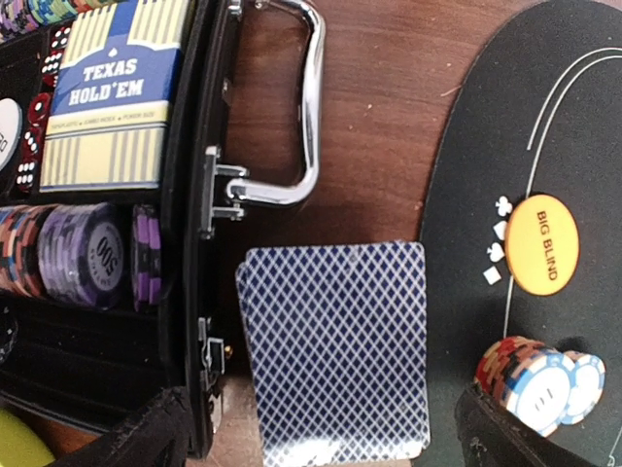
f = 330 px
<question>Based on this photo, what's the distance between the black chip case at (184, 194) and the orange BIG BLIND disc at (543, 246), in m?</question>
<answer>Just about 0.157 m.</answer>
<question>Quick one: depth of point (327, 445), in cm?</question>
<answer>The camera is 10.5 cm from point (327, 445).</answer>
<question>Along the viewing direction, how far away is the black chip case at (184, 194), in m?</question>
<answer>Close to 0.101 m.</answer>
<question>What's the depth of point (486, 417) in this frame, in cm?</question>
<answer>The camera is 7.5 cm from point (486, 417).</answer>
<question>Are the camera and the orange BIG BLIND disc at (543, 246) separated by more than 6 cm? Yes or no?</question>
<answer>Yes</answer>
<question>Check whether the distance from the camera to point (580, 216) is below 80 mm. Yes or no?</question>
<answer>No</answer>
